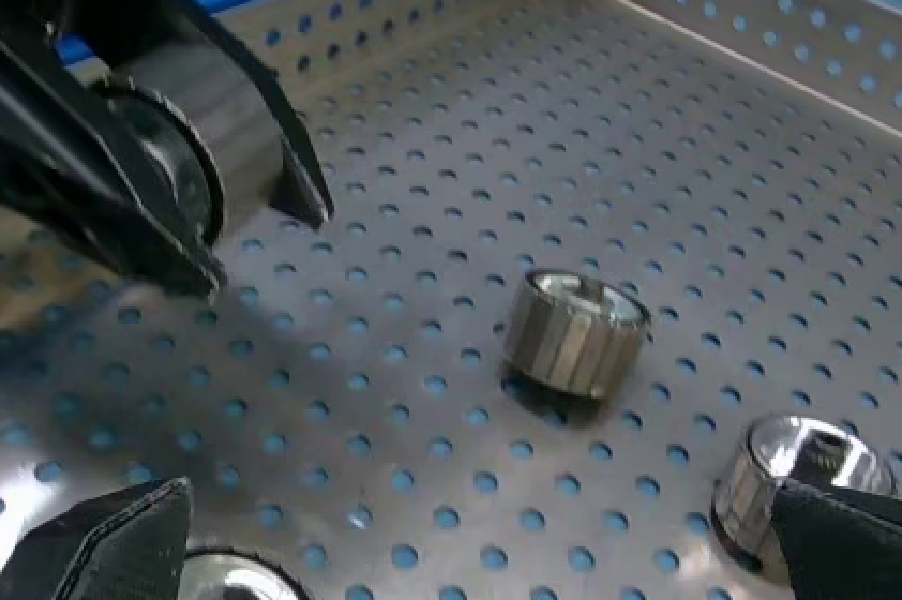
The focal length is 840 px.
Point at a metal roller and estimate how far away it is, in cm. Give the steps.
Position in the image: (575, 333)
Endpoints: (513, 310), (635, 356)
Span in the image = √((635 - 513)² + (356 - 310)²) = 130 px
Physical span ≈ 3.4 cm
Depth = focal length · physical span / span in the image = 840 · 3.4 / 130 = 22.0 cm
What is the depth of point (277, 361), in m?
0.233
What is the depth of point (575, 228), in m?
0.289
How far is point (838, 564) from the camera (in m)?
0.087
